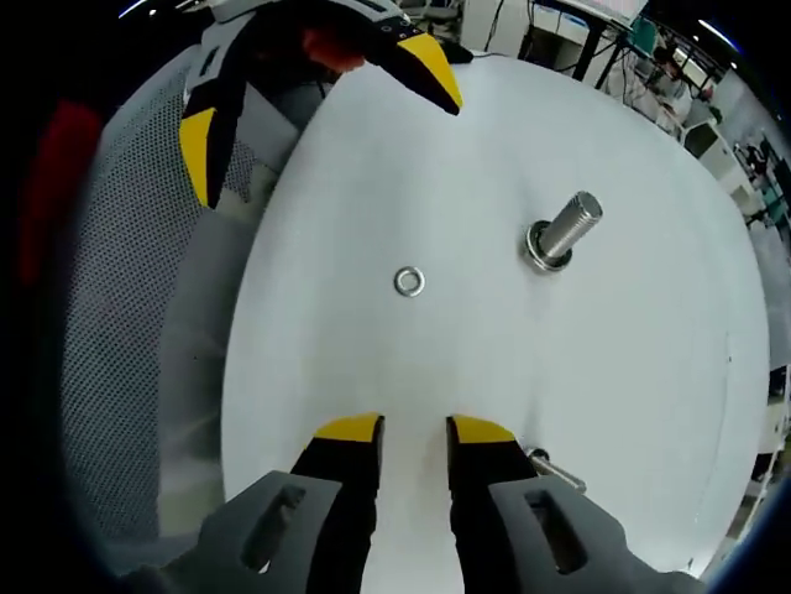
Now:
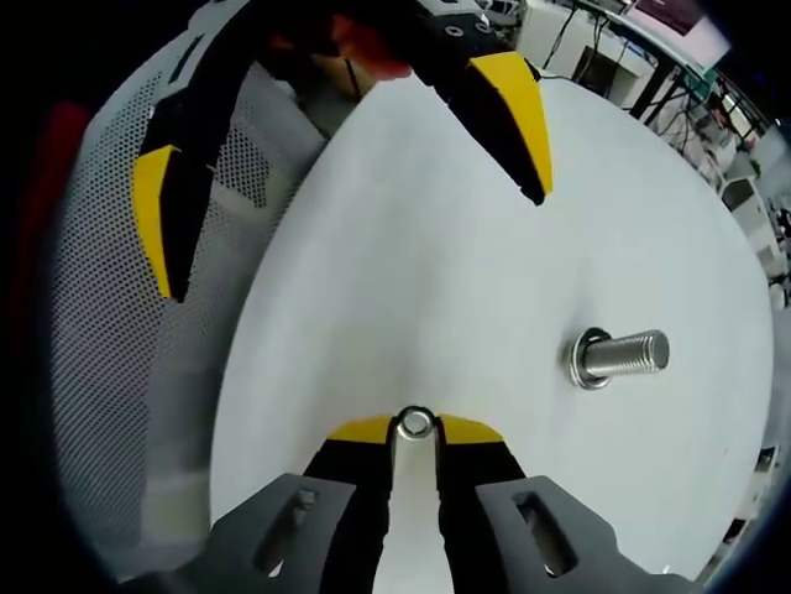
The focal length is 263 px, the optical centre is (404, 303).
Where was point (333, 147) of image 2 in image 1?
[308, 133]
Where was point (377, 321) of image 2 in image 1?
[363, 245]
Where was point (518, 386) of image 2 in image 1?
[493, 279]
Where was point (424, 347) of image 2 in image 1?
[405, 257]
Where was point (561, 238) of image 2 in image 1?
[506, 167]
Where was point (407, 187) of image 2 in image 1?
[372, 151]
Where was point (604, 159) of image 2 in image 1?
[540, 109]
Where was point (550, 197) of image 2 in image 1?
[491, 141]
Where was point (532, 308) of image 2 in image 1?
[490, 218]
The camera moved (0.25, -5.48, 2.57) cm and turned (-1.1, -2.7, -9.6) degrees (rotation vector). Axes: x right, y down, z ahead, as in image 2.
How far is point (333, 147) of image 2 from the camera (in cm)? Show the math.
Match in image 1: (308, 133)
Lens distortion: too large to triangulate
Estimated depth ≈ 17.9 cm
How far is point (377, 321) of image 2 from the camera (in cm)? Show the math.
Match in image 1: (363, 245)
Lens distortion: small
Corrected for the turn = (363, 245) rotated by (1.1, 2.7, 9.6) degrees = (386, 235)
Parallax in y = 235 - 321 = -86 px
Pixels from centre = 235 - 303 = -68 px
Depth = (focal length · move down - pixels from centre · move ahead) / parallax = (263 · (-5.48) - (-68) · 2.57) / (-86) = (-1441.24 - (-174.76)) / (-86) = -1266.48 / (-86) = 14.7 cm
